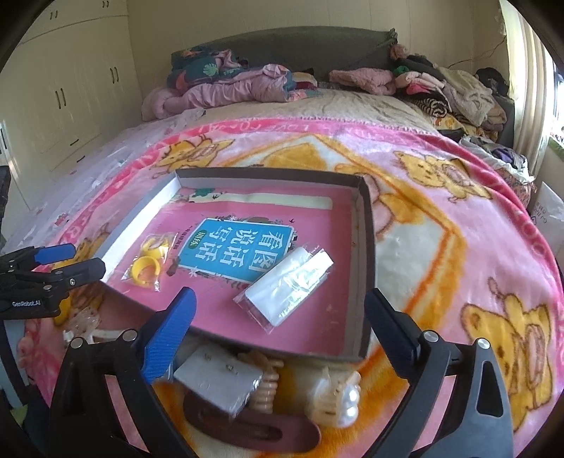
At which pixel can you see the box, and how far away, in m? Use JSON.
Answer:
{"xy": [367, 225], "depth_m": 0.212}

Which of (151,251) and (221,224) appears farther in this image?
(221,224)

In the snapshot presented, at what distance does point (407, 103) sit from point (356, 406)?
155.9 centimetres

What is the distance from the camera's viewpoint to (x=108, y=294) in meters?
0.196

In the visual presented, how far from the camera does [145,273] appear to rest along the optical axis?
0.209 m

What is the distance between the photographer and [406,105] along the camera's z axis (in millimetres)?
1013

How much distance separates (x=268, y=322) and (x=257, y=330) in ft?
0.039

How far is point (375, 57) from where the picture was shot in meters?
1.207

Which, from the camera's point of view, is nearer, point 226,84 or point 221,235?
point 221,235

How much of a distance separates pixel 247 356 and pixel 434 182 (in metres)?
0.398

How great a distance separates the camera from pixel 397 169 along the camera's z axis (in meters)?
0.345

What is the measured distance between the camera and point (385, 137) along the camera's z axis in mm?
487

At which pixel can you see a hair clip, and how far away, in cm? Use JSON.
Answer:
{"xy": [335, 398], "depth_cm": 9.8}

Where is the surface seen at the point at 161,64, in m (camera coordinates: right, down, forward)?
(-1.367, -1.928, 1.657)

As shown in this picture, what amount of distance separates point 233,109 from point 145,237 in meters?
0.942

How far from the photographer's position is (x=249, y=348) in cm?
12.9

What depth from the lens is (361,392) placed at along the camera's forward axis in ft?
0.390

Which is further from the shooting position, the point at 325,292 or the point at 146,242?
the point at 146,242

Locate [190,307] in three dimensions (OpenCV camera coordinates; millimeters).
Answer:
(-47, 40, 102)
